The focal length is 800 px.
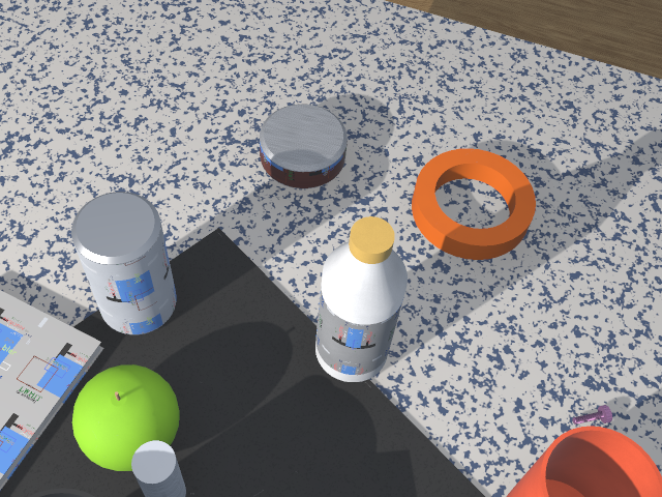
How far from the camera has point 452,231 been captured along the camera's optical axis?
0.729 meters

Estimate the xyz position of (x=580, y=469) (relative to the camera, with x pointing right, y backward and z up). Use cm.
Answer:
(18.5, -59.6, -16.4)

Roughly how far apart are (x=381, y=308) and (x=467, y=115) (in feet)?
1.137

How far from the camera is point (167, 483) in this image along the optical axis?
0.546 meters

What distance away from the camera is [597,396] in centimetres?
67.6

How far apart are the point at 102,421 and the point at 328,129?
1.161 feet

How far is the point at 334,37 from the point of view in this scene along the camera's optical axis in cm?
89.2

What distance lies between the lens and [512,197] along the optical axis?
0.764 m

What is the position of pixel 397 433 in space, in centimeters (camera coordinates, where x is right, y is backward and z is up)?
(5.4, -64.5, -14.9)

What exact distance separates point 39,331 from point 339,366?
25.1cm

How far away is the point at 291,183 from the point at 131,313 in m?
0.209

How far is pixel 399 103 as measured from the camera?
2.769 ft

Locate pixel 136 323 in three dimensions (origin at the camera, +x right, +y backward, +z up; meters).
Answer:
(-0.161, -0.657, -0.062)

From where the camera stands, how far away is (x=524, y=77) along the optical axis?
87.5 centimetres

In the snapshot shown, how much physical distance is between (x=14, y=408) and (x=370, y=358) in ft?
0.929

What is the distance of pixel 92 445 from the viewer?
0.568 metres

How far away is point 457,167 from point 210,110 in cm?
26.0

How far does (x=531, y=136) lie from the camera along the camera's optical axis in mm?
829
